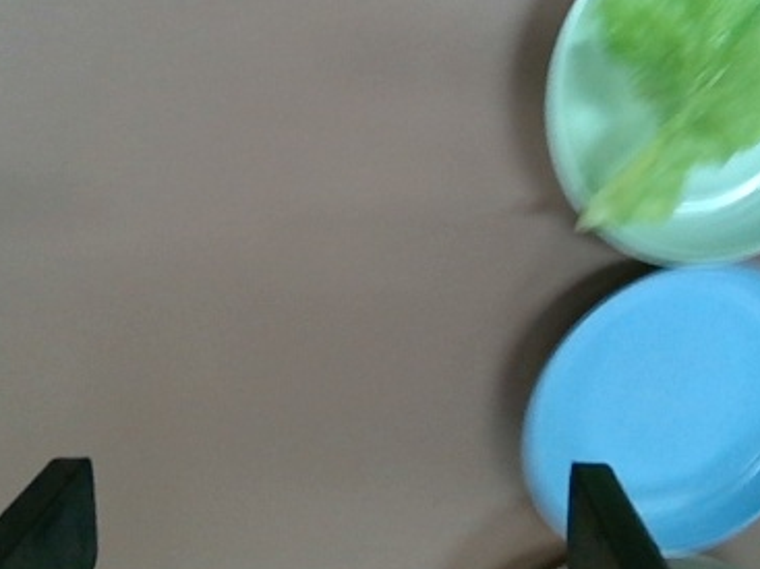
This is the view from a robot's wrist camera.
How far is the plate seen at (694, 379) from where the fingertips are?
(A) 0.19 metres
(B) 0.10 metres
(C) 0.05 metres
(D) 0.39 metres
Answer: (D) 0.39 metres
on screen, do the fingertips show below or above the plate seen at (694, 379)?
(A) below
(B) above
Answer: (A) below
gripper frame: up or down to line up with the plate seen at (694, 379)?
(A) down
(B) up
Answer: (A) down
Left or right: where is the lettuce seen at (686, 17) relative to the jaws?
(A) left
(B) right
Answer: (B) right
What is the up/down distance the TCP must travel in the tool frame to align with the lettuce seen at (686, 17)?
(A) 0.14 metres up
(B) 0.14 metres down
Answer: (A) 0.14 metres up
